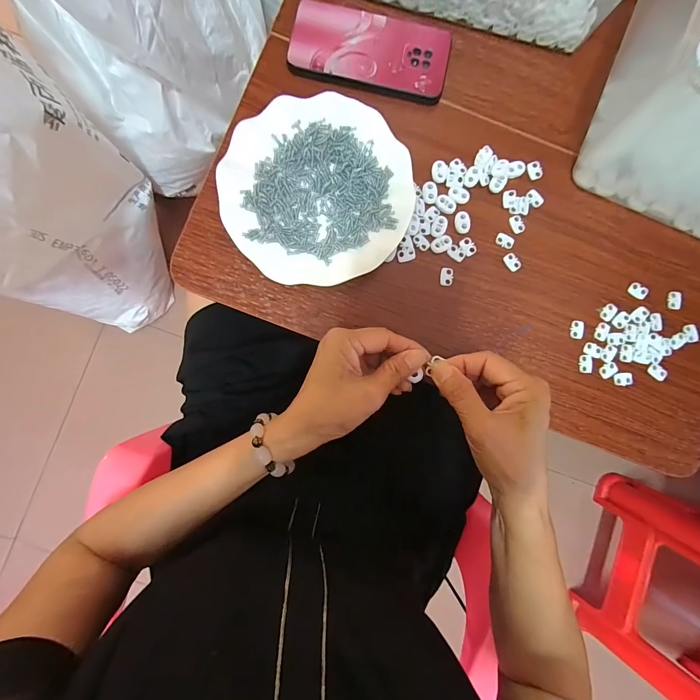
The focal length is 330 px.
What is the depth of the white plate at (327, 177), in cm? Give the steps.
Edges: (216, 189), (415, 189)
Physical size ≈ 19.8 cm
Size in the image = 415 − 216 = 199 px
Distance from the camera = focal length × physical size ÷ size in the image = 330 × 19.8 ÷ 199 = 32.8 cm
